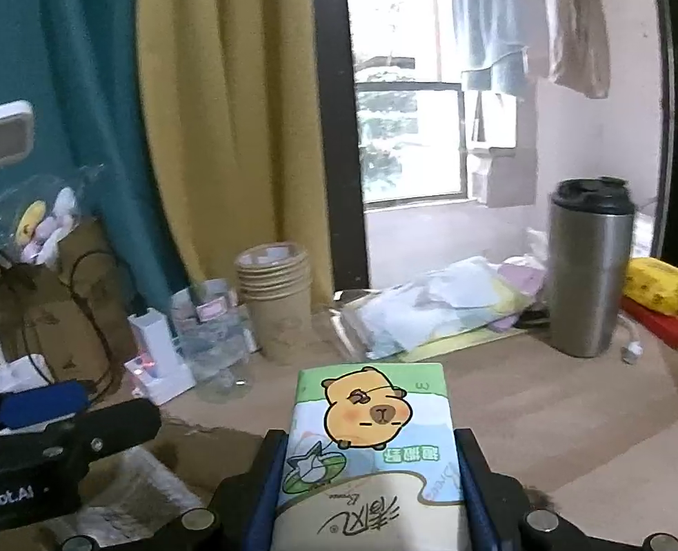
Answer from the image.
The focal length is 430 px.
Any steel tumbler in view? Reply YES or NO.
YES
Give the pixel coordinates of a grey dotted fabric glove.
not found
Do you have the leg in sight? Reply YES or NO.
NO
